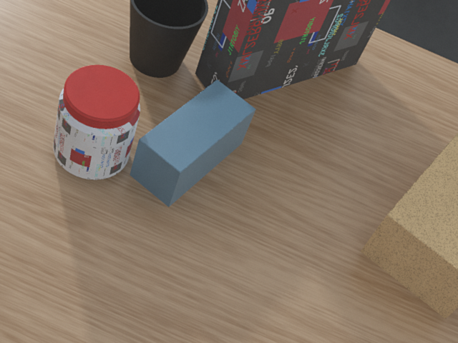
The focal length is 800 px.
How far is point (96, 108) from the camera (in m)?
0.74
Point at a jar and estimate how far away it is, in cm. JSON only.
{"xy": [96, 121], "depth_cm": 73.5}
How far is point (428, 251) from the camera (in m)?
0.78
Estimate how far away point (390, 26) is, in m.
2.12
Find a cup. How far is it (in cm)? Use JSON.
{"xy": [160, 41], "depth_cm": 85.7}
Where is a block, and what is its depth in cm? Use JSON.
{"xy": [191, 142], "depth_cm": 79.0}
